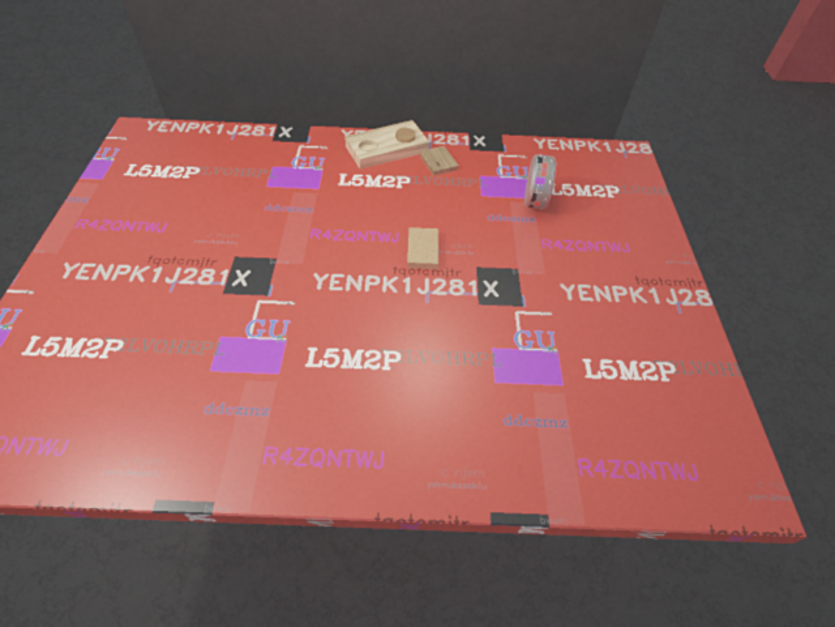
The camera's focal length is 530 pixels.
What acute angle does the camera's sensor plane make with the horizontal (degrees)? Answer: 38 degrees
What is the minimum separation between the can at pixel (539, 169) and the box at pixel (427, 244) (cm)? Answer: 15.4 cm
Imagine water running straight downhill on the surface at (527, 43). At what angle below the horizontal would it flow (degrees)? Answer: 90 degrees
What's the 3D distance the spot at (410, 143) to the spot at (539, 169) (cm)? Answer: 25.5 cm
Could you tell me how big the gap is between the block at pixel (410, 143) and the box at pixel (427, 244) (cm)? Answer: 18.2 cm
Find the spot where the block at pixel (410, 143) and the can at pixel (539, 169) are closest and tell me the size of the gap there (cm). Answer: 19.2 cm
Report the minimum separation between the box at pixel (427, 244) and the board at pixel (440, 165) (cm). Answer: 14.7 cm
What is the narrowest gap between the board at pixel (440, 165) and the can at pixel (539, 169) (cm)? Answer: 12.4 cm
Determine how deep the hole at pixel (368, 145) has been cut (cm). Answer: 1.1 cm
